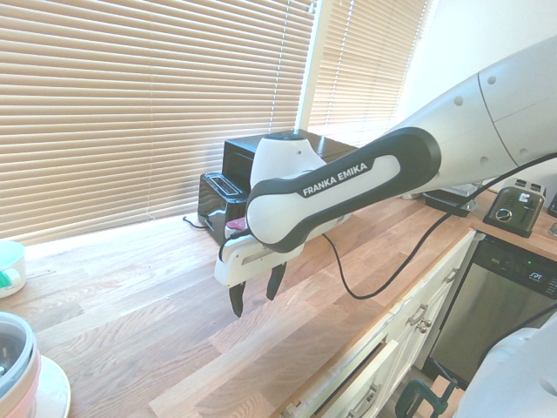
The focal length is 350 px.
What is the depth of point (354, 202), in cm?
38.1
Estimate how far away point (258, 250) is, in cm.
60.0
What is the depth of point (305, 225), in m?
0.420
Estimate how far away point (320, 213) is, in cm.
40.4
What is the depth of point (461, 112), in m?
0.337
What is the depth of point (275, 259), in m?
0.650
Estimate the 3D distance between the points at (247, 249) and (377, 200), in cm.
27.0
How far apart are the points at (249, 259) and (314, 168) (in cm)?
19.7
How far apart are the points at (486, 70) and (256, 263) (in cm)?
43.0
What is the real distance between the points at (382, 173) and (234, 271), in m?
0.316
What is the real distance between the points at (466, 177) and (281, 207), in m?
0.203
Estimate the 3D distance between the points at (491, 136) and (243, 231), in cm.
37.5
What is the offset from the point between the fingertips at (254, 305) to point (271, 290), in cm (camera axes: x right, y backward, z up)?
3.5, -1.5, 2.6
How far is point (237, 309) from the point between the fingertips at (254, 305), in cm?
5.4
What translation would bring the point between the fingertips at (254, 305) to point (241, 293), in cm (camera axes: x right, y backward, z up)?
-1.9, 6.8, 4.1
